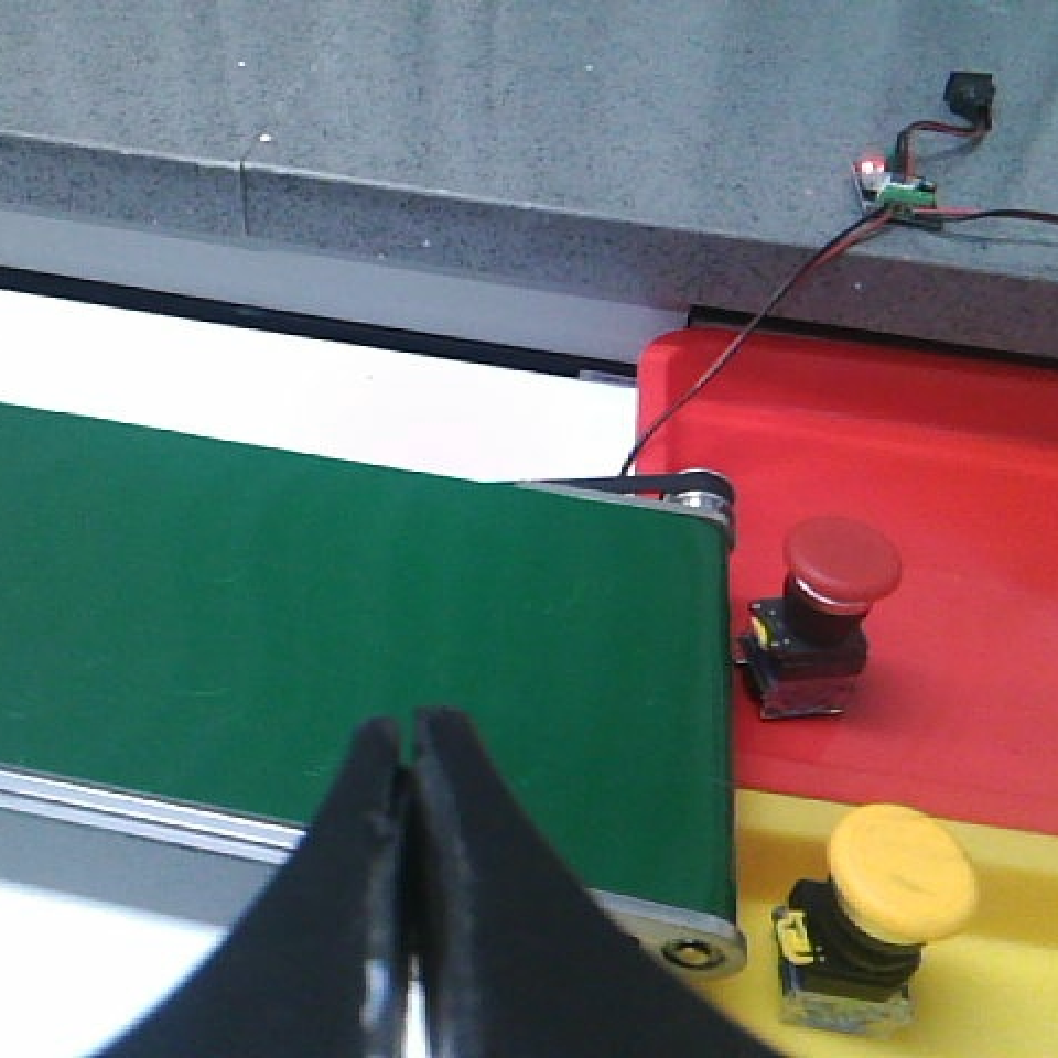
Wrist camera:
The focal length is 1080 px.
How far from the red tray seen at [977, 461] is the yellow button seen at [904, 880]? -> Approx. 30.2 cm
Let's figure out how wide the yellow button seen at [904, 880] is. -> Approx. 3.5 cm
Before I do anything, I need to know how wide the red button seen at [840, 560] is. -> Approx. 3.7 cm
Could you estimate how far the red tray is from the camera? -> Approx. 52.2 cm
